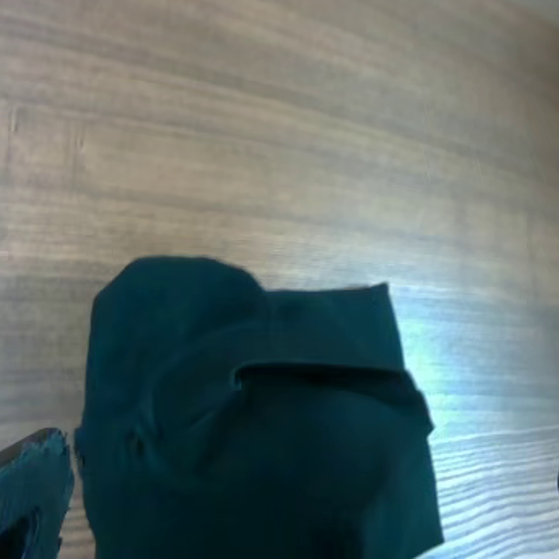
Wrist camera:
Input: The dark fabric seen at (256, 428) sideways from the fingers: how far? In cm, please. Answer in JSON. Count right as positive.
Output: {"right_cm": -3.7}
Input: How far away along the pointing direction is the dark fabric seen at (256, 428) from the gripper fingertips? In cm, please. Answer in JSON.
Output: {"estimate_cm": 16.6}
